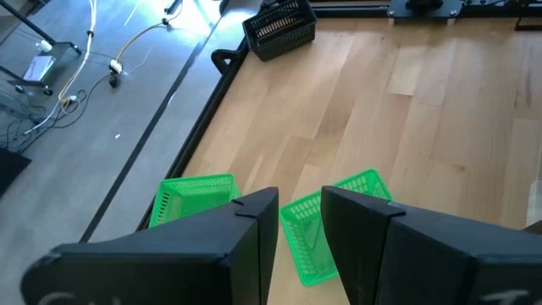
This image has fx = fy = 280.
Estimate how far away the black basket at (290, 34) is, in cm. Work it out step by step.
Physical span: about 16.4 cm
Edge pixels: (248, 43), (314, 14)
Span in the image = sqrt((314 - 248)^2 + (43 - 14)^2) = 72 px
Depth = focal length * physical span / span in the image = 280 * 16.4 / 72 = 63.8 cm
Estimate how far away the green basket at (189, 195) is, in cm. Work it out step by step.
Physical span: about 15.9 cm
Edge pixels: (153, 204), (234, 180)
Span in the image = sqrt((234 - 153)^2 + (204 - 180)^2) = 84 px
Depth = focal length * physical span / span in the image = 280 * 15.9 / 84 = 53.0 cm
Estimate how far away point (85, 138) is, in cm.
250.7
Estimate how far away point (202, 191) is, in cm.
52.4
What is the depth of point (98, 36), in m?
3.29
